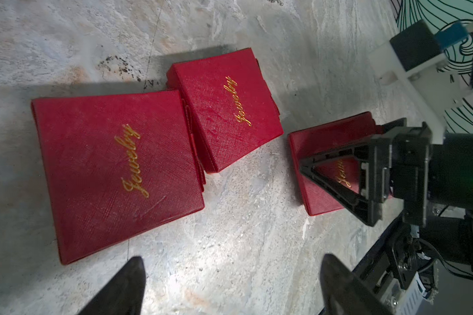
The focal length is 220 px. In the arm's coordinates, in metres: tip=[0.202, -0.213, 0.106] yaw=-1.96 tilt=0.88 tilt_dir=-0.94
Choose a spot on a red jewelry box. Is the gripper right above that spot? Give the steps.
Red jewelry box: pixel (222, 86)
Spot straight below the gripper: (165, 231)
Gap right in the picture ≈ 0.030 m
Gap up in the picture ≈ 0.111 m
Picture right, in the arm's axes = (cos(yaw), sin(yaw)) = (cos(-1.96), sin(-1.96)) = (-0.379, -0.925)
Picture up, in the arm's axes = (-sin(yaw), cos(yaw)) = (0.925, -0.379)
Move = gap right × picture right + gap up × picture up = 0.030 × (-0.379, -0.925) + 0.111 × (0.925, -0.379) = (0.091, -0.070) m
New position = tip + move = (0.202, -0.213) + (0.091, -0.070) = (0.293, -0.283) m
Distance to move = √(0.091² + (-0.070)²) = 0.115 m
Lined up (within 0.02 m)? 0.115 ≥ 0.02, so no
